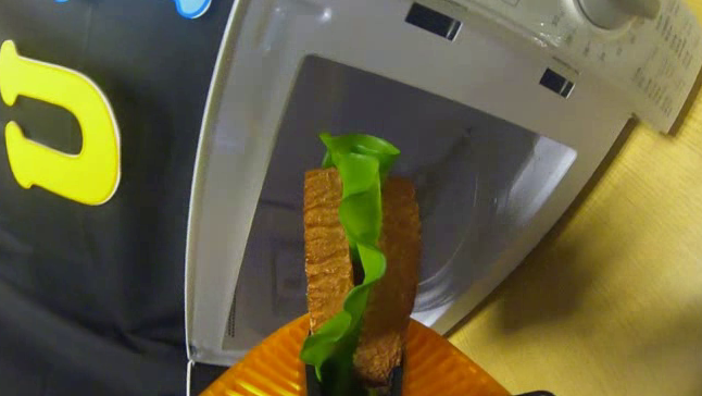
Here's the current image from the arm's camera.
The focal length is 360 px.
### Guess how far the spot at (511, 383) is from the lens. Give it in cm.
24.7 cm.

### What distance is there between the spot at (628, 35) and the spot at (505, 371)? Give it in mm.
Somewhere around 306 mm.

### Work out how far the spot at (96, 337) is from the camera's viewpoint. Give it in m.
The spot at (96, 337) sits about 0.570 m away.

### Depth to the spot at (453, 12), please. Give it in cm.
Maybe 10.1 cm.

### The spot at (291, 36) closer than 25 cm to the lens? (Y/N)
Y

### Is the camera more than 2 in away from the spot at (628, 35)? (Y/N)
Y

